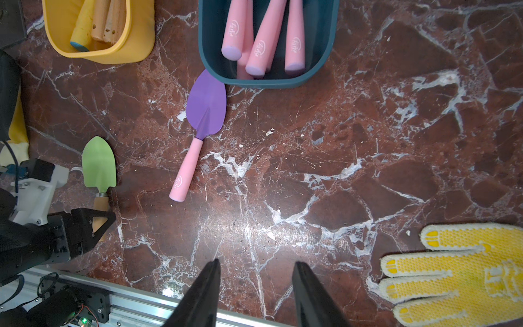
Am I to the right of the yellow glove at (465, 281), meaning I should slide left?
No.
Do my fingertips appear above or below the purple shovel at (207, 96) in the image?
Below.
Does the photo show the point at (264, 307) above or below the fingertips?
Below.
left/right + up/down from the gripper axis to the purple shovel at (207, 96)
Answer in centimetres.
Left 8.0 cm, up 4.7 cm.
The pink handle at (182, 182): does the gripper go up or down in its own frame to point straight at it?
Down.
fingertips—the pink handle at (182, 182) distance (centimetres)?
23.9 cm.
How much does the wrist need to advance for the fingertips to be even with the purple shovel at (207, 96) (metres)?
0.251 m.
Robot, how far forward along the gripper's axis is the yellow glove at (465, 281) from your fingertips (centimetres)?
9.5 cm.
